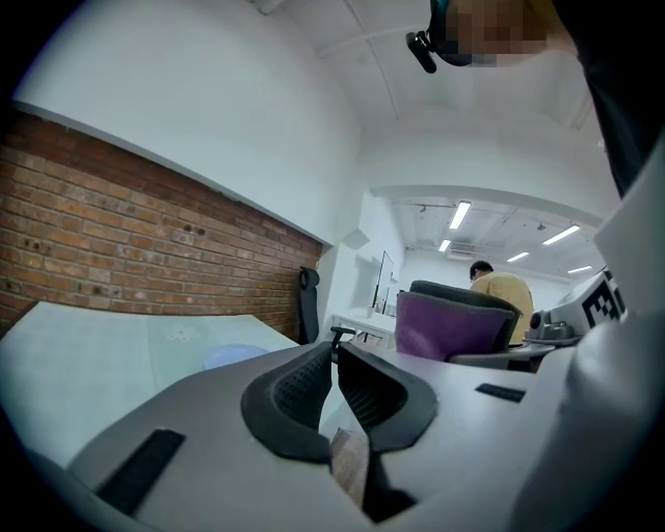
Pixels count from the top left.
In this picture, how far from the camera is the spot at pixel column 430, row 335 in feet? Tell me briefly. Roughly 0.4ft.
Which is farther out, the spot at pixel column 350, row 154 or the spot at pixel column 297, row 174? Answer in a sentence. The spot at pixel column 350, row 154 is further away.
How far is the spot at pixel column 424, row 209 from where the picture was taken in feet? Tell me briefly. Roughly 10.1ft.
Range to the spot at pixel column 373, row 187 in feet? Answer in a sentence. The spot at pixel column 373, row 187 sits about 4.9ft away.
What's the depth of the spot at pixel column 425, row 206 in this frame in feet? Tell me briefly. 9.9ft from the camera.
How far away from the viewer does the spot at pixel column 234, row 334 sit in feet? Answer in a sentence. That's 2.1ft.
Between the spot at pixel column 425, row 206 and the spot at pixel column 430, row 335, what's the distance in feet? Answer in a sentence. That's roughly 12.3ft.
